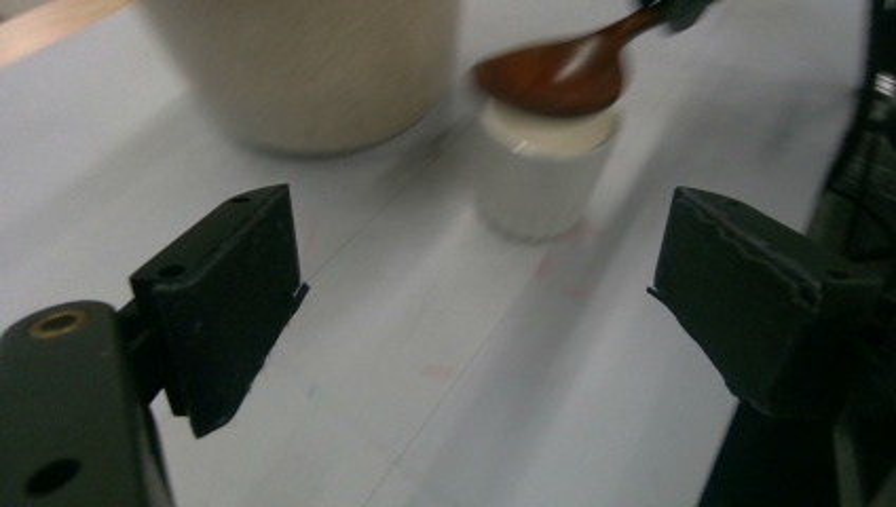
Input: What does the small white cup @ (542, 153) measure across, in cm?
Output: I'd say 5.9 cm.
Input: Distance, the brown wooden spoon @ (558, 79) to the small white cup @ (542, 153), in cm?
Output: approx 3.1 cm
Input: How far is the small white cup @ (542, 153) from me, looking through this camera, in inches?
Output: Depth: 7.7 in.
